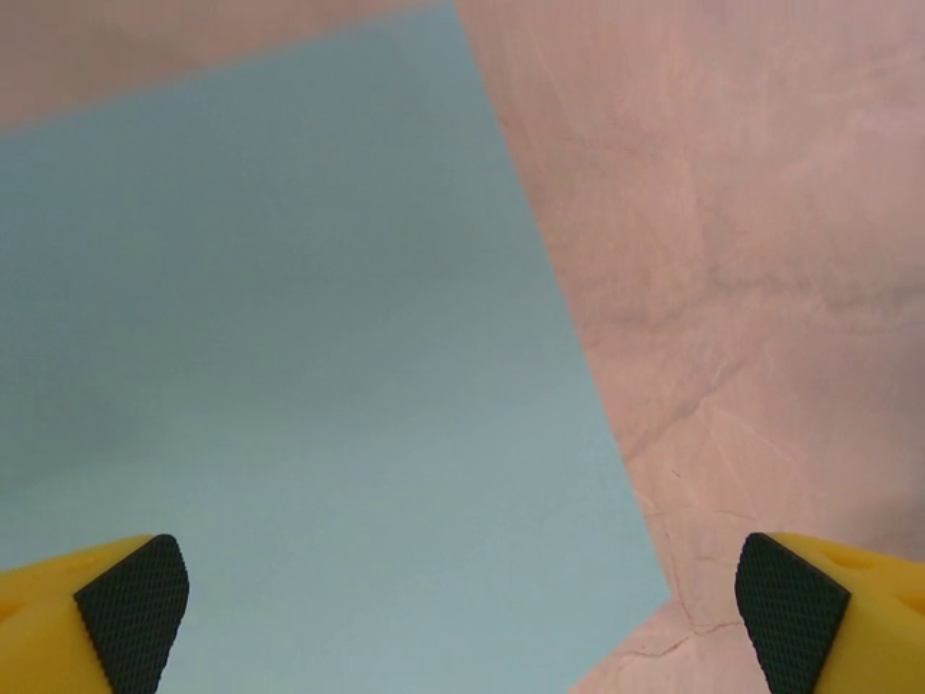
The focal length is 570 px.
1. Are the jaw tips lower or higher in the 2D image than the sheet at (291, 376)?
lower
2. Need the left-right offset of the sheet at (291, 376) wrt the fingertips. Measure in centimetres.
left 3.7 cm
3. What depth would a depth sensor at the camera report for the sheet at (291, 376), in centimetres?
about 12.7 cm
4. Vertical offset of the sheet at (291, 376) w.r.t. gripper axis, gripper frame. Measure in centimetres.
up 1.1 cm
